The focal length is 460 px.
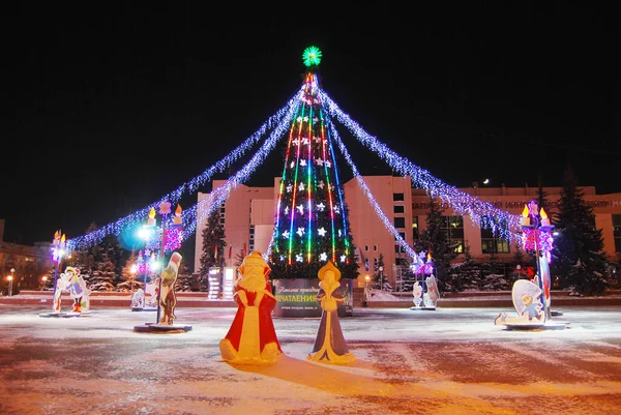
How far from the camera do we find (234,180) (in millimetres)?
21578

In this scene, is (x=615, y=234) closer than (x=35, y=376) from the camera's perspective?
No

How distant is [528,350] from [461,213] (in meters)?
42.9

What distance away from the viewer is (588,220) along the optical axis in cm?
3478

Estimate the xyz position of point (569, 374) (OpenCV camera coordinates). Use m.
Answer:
(3.82, 2.46, 6.79)

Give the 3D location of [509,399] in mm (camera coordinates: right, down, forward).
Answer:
(2306, 2228, 5324)

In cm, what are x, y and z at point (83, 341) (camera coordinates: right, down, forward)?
(-513, 301, 1038)

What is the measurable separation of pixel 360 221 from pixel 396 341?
139ft

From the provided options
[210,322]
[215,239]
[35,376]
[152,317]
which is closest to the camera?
[35,376]

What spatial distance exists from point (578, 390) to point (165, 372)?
220 inches

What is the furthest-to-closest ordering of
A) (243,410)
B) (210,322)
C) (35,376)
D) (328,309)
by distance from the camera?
(210,322) > (328,309) > (35,376) > (243,410)

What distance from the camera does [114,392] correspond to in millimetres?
5496

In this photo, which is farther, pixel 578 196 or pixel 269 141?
pixel 578 196

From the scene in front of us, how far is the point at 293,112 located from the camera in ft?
66.8

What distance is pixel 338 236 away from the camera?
1980 centimetres

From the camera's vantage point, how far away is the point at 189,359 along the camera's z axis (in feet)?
25.9

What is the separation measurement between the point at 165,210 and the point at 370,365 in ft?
27.6

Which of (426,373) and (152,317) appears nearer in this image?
(426,373)

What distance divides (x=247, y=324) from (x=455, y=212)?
48.1 m

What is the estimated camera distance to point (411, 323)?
1586 cm

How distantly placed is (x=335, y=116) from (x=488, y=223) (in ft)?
125

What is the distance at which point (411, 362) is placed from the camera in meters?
7.76

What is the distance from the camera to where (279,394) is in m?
5.51
